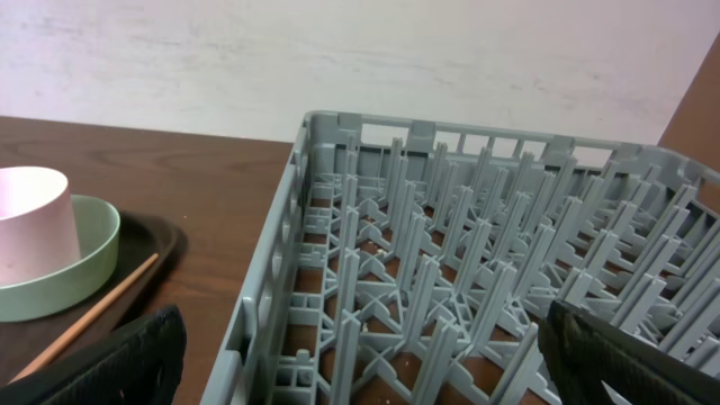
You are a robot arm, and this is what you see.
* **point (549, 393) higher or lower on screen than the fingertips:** lower
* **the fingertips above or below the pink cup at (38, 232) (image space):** below
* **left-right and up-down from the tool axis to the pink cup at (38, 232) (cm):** left by 22, down by 5
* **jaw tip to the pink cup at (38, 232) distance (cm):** 27
